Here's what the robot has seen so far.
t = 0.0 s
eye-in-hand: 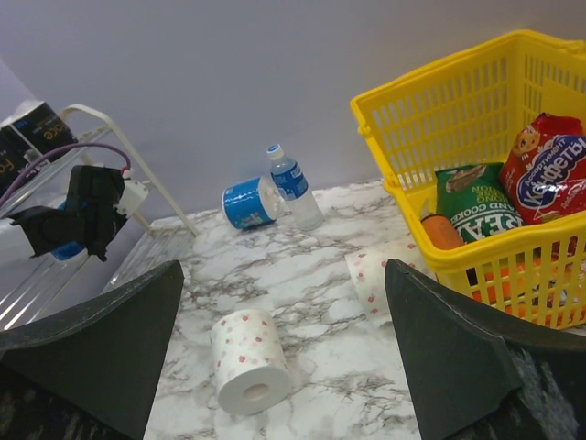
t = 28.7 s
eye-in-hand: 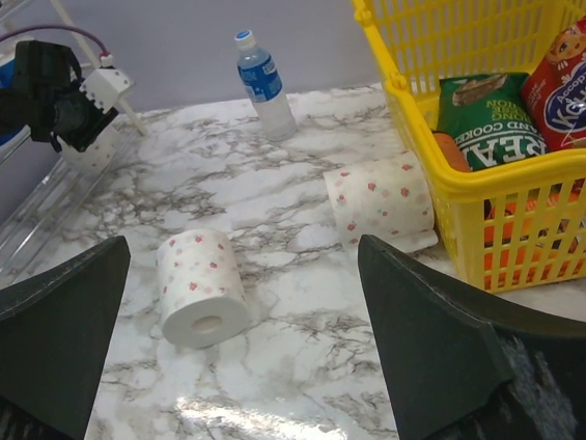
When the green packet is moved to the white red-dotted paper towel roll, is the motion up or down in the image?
down
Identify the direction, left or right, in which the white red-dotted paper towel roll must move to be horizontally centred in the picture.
right
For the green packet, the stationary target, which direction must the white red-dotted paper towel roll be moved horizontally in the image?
right
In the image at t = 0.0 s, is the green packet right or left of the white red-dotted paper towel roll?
right
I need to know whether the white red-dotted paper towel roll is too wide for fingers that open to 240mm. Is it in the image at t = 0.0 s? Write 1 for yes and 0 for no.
0
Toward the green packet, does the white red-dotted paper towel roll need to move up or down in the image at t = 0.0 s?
up
